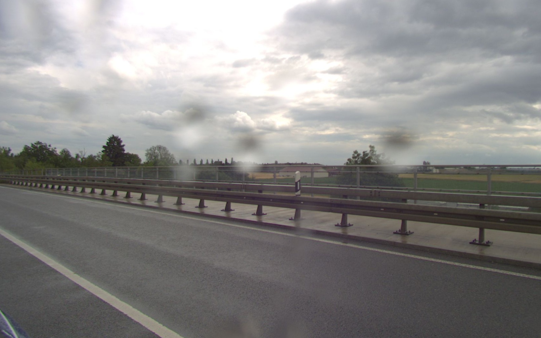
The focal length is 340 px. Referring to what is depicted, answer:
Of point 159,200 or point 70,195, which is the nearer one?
point 159,200

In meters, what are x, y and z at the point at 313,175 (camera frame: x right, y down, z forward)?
(1.55, 0.21, 11.94)

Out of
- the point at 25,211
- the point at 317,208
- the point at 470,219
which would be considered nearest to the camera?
the point at 470,219

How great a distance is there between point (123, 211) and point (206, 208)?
2.71m

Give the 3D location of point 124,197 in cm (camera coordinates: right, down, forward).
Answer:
(-626, 120, 1450)

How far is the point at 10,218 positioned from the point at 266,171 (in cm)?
824

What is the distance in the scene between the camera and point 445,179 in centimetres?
891

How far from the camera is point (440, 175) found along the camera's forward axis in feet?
29.2

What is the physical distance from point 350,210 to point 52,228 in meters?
7.04

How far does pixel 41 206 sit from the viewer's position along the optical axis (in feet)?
41.3

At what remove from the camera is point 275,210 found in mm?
10197

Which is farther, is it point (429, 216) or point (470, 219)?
point (429, 216)

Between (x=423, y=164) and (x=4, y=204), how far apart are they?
16030mm

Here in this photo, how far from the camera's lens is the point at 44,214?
1062 centimetres

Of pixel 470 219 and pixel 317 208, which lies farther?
pixel 317 208

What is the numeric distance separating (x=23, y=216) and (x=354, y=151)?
35.5 m

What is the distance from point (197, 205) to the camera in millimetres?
11670

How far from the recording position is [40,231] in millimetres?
7718

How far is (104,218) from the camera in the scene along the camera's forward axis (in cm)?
941

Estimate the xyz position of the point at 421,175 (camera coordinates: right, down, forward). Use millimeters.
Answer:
(4281, 173, 9451)

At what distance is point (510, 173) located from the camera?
800 cm

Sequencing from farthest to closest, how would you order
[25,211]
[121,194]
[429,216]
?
[121,194]
[25,211]
[429,216]

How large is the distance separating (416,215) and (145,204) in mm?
9438
